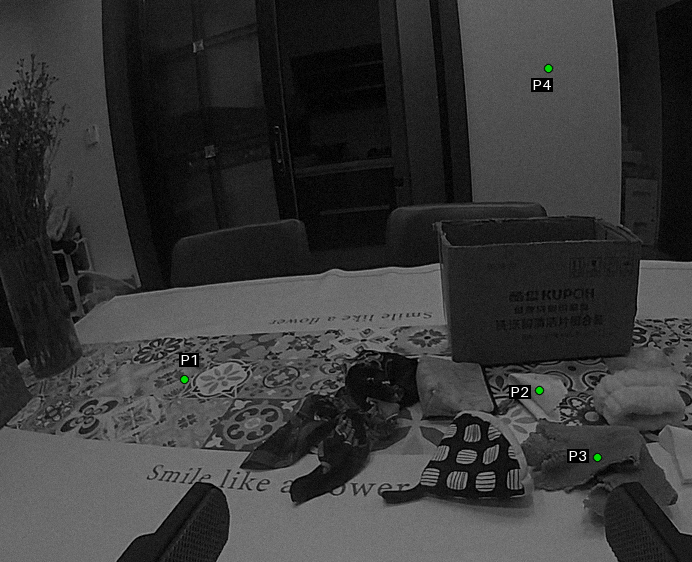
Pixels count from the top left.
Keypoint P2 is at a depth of 42.2 cm.
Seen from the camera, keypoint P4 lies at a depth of 144.6 cm.
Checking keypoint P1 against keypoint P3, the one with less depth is keypoint P3.
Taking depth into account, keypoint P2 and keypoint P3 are 11.1 cm apart.
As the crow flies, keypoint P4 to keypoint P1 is 157.0 cm.
